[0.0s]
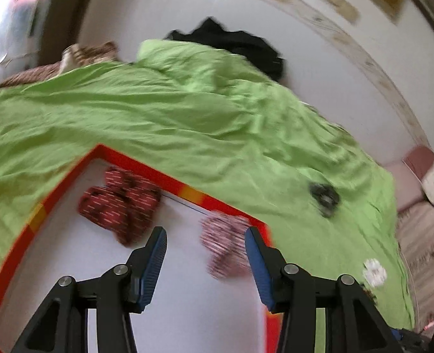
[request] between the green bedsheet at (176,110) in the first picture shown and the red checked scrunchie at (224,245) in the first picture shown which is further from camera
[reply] The green bedsheet
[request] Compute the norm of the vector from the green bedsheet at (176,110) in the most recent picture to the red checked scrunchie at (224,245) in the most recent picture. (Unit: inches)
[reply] 11.6 inches
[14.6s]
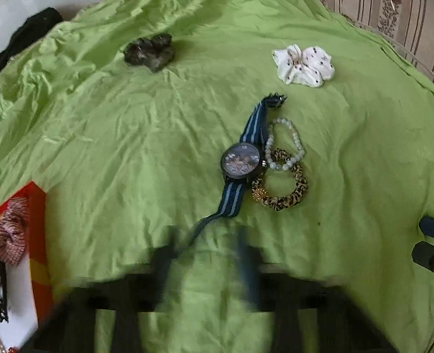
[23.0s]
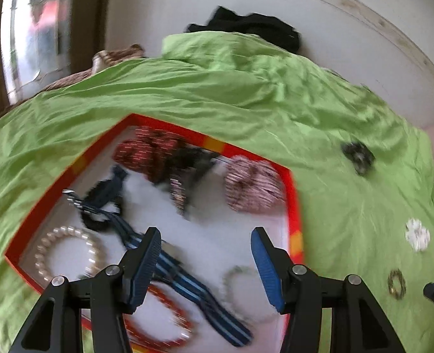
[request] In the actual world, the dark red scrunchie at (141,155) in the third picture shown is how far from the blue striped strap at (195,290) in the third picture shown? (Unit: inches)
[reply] 5.9 inches
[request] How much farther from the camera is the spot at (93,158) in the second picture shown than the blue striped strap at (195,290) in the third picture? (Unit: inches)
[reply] 2.4 inches
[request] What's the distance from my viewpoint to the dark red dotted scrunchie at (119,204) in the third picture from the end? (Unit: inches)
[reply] 6.6 inches
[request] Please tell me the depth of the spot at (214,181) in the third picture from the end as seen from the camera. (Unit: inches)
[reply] 13.1 inches
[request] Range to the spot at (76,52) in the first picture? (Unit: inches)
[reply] 13.7 inches
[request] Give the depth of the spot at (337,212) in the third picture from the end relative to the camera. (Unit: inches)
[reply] 19.8 inches
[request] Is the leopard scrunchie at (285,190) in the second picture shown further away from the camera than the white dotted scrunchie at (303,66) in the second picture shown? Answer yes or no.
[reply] No
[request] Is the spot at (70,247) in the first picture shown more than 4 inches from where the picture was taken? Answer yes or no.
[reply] Yes
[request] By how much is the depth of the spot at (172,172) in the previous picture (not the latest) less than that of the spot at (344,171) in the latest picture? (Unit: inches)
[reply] 8.0 inches
